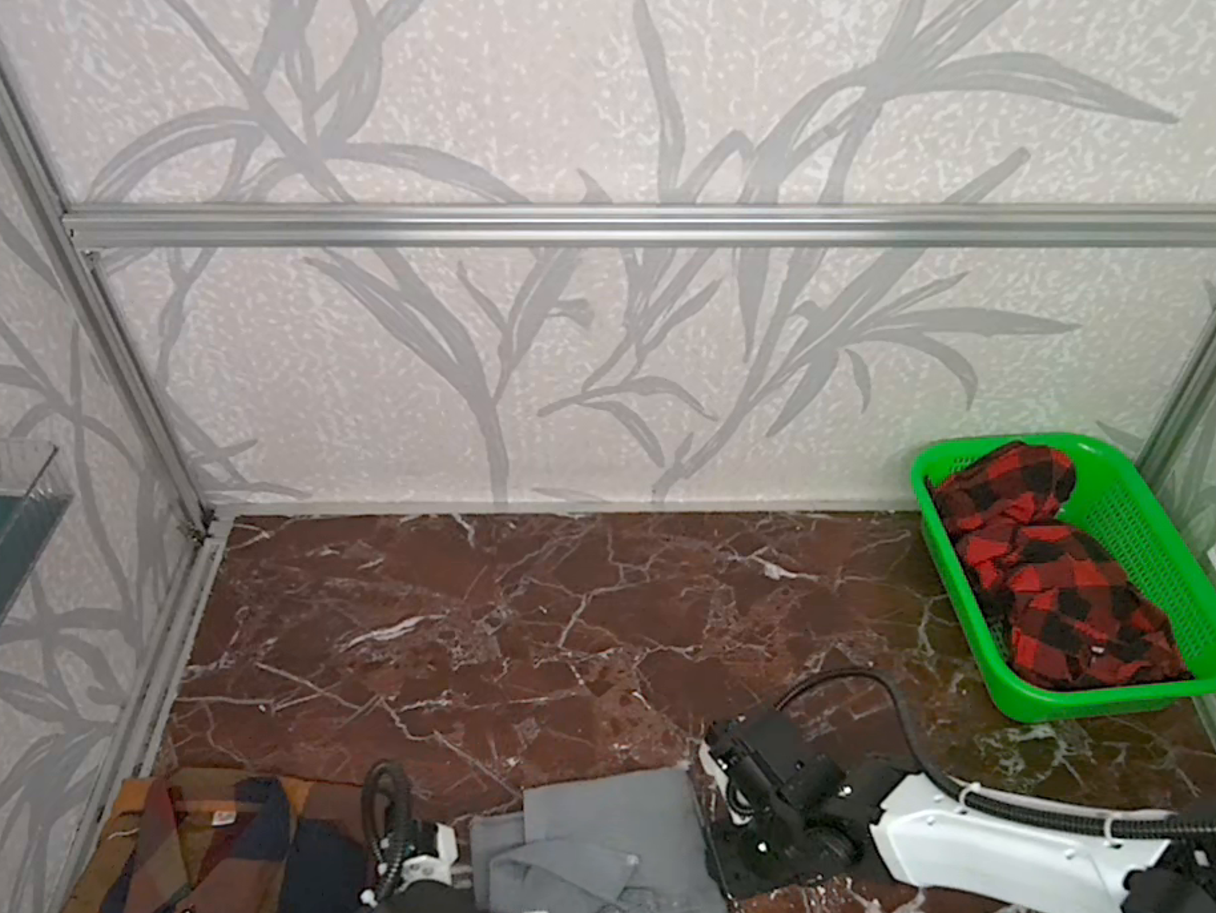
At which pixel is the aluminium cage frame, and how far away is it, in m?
(92, 229), 0.962 m
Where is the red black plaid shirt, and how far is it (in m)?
(1066, 614), 1.062 m
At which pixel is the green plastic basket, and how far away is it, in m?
(1110, 503), 1.182 m
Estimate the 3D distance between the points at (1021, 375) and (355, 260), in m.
0.765
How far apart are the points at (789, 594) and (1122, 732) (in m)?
0.385
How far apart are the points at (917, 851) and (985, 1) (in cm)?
72.0
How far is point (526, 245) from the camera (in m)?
1.015
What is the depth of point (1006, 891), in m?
0.580
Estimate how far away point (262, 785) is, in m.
0.939
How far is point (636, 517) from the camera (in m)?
1.254
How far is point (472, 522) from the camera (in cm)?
124.7
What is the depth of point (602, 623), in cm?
113.4
